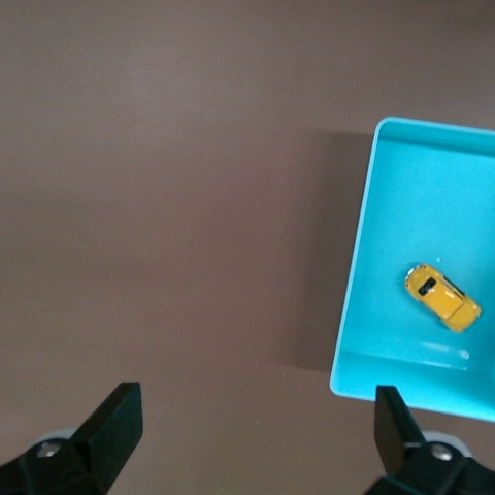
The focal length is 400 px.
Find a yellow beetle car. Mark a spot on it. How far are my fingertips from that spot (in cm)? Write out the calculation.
Where the fingertips would meet: pixel (261, 394), depth ~ 16.4 cm
Yellow beetle car: pixel (426, 284), depth ~ 50.3 cm
Forward = object depth - fingertip depth = 50.3 - 16.4 = 33.9 cm
Right of the fingertips ~ 18.5 cm
Down from the fingertips ~ -1.6 cm
Distance = sqrt(forward**2 + right**2 + down**2) = sqrt(33.9**2 + 18.5**2 + (-1.6)**2) = 38.7 cm
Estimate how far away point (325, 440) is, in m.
0.589
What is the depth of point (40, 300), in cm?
58.5
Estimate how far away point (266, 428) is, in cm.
59.4
